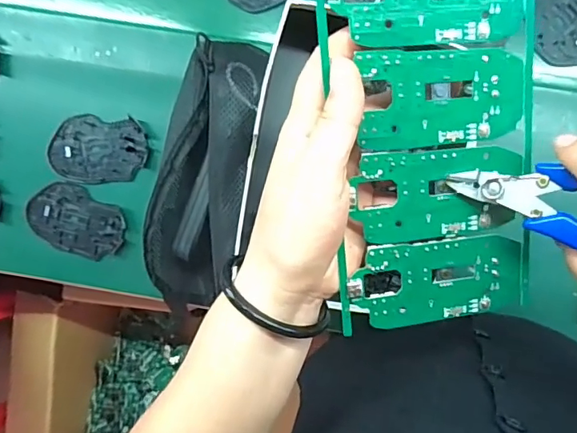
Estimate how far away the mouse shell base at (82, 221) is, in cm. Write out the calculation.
Endpoints: (33, 196), (121, 248)
Actual span ≈ 11.8 cm
Apparent span = sqrt((121 - 33)^2 + (248 - 196)^2) = 102 px
Focal length ≈ 490 px
Distance from the camera = focal length * actual span / apparent span = 490 * 11.8 / 102 = 56.7 cm
